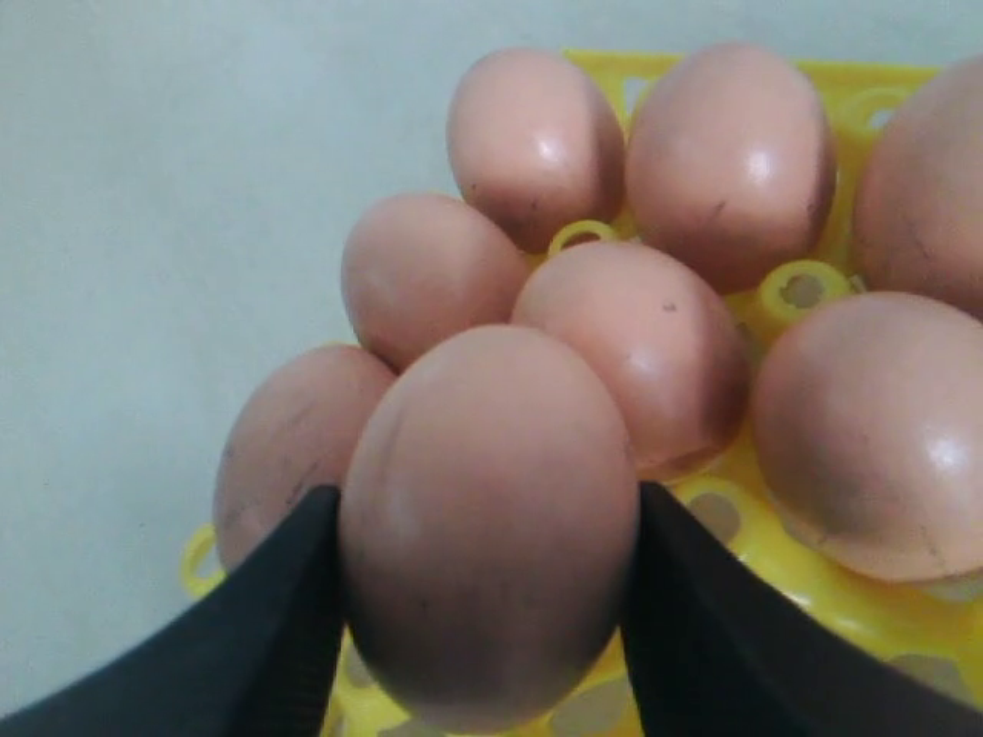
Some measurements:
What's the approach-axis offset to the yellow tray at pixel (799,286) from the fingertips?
3.9cm from the fingertips.
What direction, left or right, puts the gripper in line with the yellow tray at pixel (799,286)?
Right.
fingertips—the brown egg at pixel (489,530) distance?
3.0cm.
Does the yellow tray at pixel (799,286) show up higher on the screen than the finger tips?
Yes.
